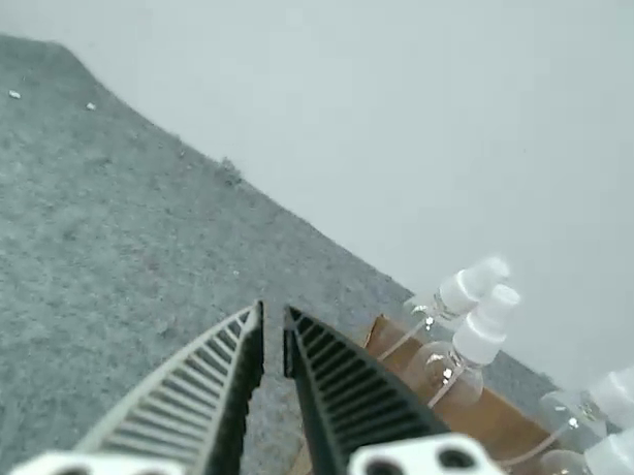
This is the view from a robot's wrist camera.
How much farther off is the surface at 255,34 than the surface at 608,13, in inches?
Depth difference is 5.3 in.
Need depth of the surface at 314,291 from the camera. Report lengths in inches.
Depth: 17.4 in.
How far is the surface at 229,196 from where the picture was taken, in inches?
Its depth is about 19.4 in.
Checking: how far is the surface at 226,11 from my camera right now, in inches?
Maybe 20.9 in.
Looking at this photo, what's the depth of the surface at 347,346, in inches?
Close to 4.4 in.
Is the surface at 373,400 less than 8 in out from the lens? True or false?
true
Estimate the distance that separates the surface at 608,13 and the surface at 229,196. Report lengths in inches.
Somewhere around 15.0 in.
